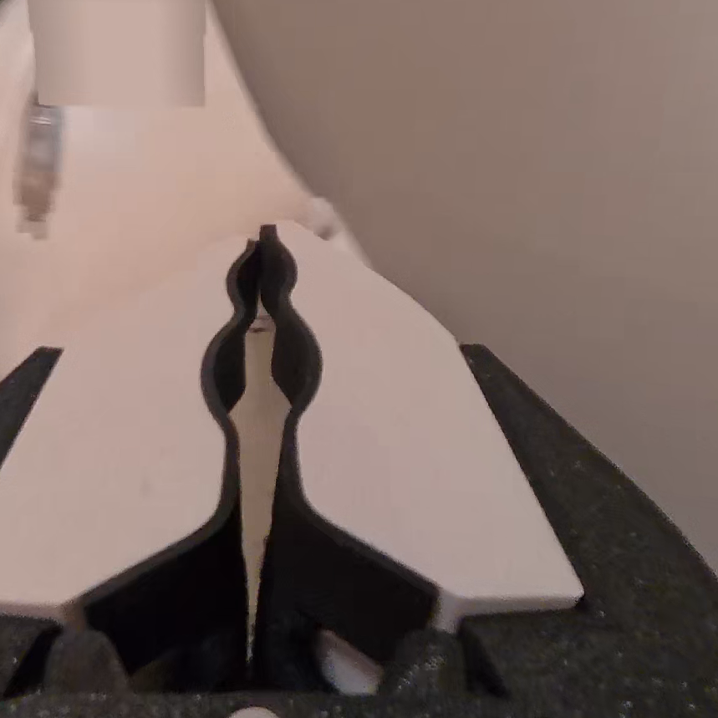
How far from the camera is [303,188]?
0.15m

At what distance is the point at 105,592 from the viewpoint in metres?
0.06

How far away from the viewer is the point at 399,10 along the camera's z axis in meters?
0.14

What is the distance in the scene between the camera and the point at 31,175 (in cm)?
20.1

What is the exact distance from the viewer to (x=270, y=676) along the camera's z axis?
13.4 cm

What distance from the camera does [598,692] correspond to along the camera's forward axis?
64mm

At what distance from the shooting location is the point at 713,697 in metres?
0.07

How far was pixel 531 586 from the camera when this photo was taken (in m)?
0.07
